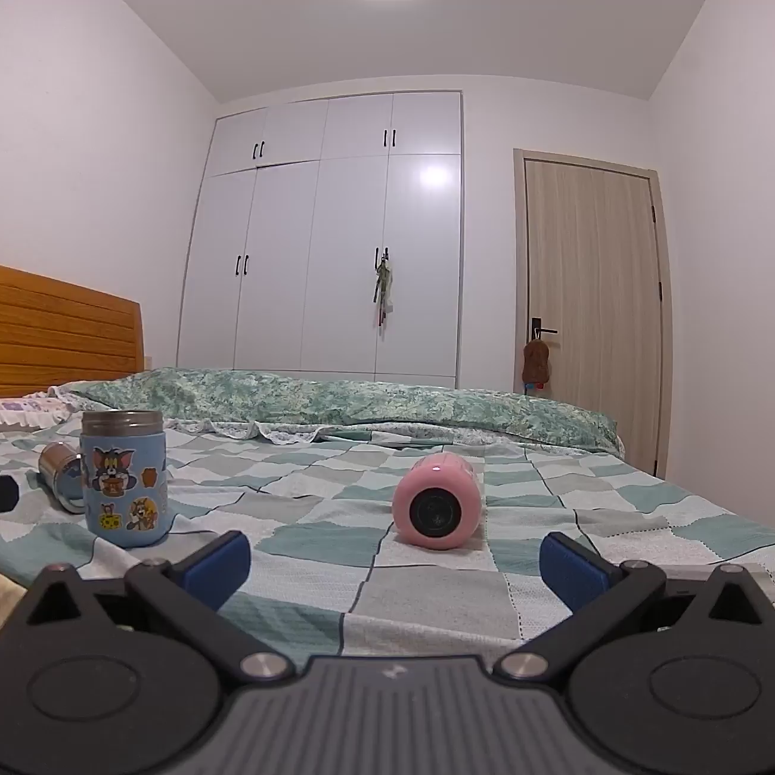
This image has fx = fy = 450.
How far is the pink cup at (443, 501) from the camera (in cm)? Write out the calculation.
Real span ≈ 8.0 cm
Opposite edges: (393, 501), (481, 501)
Span in the image = 481 - 393 = 88 px
Distance from the camera = focal length · real span / span in the image = 450 · 8.0 / 88 = 40.9 cm
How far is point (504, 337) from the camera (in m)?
2.324
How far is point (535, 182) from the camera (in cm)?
222.8
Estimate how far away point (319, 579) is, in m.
0.305
